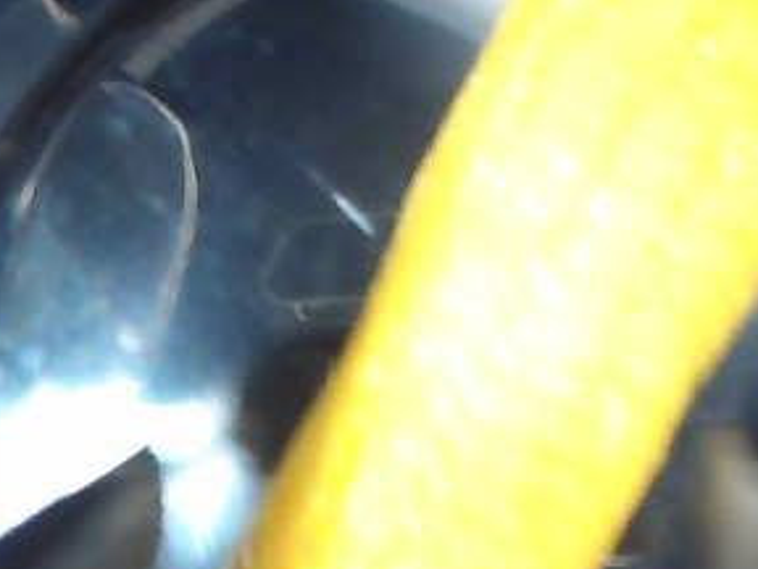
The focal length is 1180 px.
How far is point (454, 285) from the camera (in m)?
0.11
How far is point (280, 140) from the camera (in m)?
0.15
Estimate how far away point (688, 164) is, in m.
0.11
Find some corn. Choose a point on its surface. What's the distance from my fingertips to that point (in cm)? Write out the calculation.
Where the fingertips would meet: at (441, 454), depth ≈ 13.4 cm
Corn: at (567, 312), depth ≈ 10.8 cm
Forward = object depth - fingertip depth = 10.8 - 13.4 = -2.6 cm
Right of the fingertips ≈ 1.1 cm
Down from the fingertips ≈ -1.8 cm
Distance = √(forward² + right² + down²) = √((-2.6)² + 1.1² + (-1.8)²) = 3.3 cm
